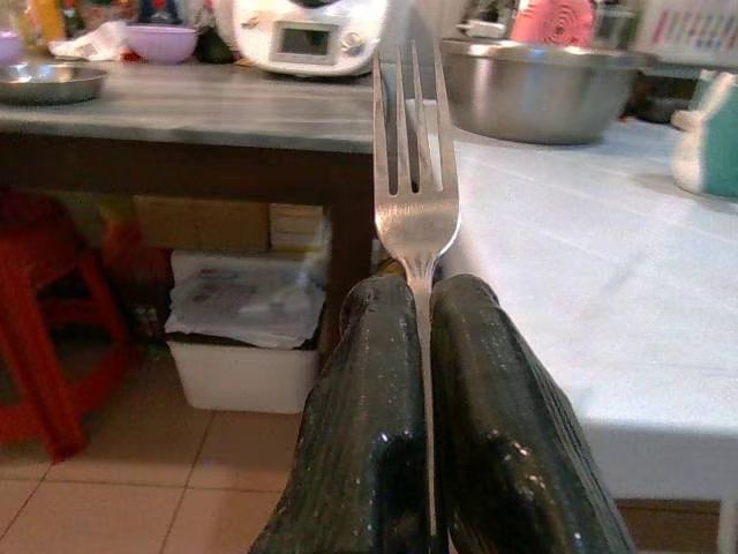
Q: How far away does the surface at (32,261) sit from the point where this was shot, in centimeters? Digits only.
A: 83.0
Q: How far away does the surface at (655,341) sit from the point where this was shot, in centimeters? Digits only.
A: 21.9
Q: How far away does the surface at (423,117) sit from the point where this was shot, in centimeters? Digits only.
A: 14.4
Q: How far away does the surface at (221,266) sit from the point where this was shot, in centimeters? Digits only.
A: 112.5
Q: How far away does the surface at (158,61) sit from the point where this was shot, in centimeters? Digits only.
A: 95.6
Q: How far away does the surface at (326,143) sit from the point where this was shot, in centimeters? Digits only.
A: 53.1
